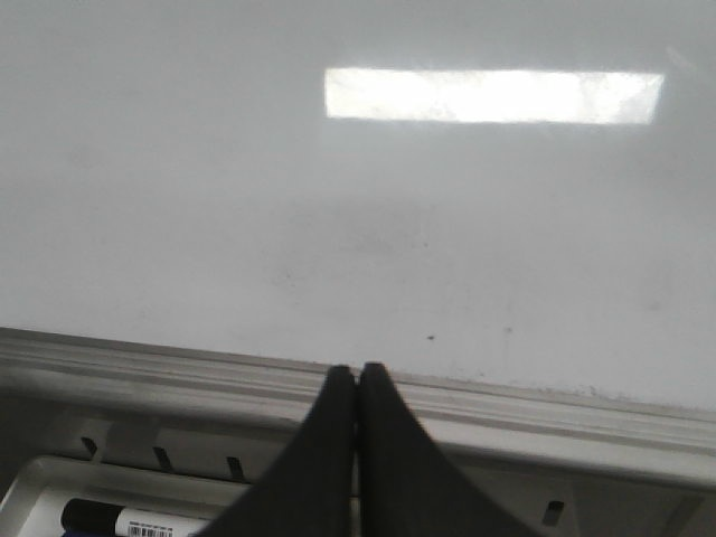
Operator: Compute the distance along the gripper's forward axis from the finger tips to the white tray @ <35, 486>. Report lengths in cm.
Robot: 12.7 cm
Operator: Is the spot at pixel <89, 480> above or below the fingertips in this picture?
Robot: below
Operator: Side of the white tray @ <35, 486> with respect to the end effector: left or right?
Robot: left
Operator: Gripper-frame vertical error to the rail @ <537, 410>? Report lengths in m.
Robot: down: 0.052 m
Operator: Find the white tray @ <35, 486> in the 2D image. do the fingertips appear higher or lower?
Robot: higher
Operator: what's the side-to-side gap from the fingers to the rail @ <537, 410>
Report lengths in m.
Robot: right: 0.064 m
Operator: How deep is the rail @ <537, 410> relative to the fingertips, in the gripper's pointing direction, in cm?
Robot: 6.9 cm
